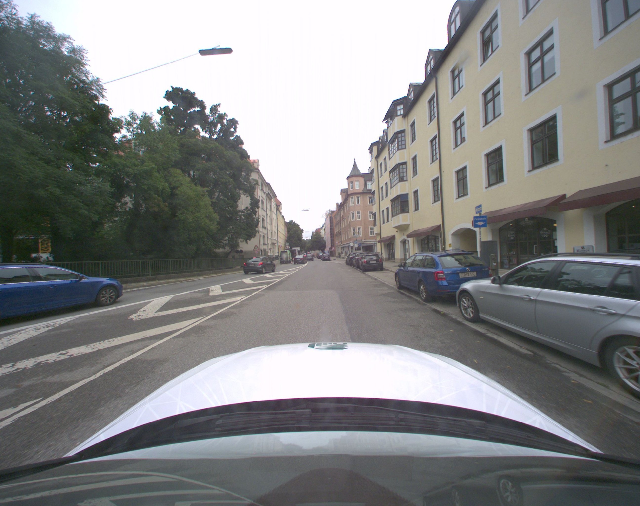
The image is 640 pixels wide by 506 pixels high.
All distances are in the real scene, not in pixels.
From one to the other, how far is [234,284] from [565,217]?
15.3m

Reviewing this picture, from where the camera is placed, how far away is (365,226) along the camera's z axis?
5187 centimetres

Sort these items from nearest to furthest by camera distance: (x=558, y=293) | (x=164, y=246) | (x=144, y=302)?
(x=558, y=293)
(x=144, y=302)
(x=164, y=246)

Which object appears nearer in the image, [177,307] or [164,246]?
[177,307]

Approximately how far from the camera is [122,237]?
19392mm

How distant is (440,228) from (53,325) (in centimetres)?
1995

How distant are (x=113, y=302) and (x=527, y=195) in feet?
57.4

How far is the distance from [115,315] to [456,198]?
59.8 ft

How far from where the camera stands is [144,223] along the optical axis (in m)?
19.3

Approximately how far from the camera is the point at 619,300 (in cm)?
256

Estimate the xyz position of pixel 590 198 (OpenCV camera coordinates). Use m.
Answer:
(8.52, -1.67, 7.67)

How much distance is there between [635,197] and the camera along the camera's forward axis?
6.63m

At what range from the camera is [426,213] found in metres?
20.5

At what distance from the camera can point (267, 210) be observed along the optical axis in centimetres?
5895

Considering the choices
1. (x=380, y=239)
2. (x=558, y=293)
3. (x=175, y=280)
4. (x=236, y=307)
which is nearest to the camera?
(x=558, y=293)

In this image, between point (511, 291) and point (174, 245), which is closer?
point (511, 291)

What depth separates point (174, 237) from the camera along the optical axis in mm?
22122

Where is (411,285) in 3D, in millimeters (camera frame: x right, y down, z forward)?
(3028, 1179, 8361)

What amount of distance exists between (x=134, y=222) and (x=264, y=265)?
10.3 meters

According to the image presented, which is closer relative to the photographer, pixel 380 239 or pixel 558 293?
pixel 558 293

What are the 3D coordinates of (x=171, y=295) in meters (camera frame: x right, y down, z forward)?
(-6.34, 1.80, 9.94)

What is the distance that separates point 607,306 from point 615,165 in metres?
8.64

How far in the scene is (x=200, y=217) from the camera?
19.7m
